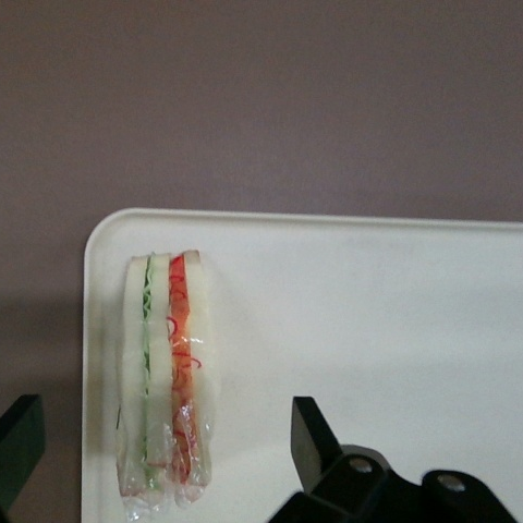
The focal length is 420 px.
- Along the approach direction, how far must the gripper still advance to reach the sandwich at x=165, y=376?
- About 67 mm along the axis.
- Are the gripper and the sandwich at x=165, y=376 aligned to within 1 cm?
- no
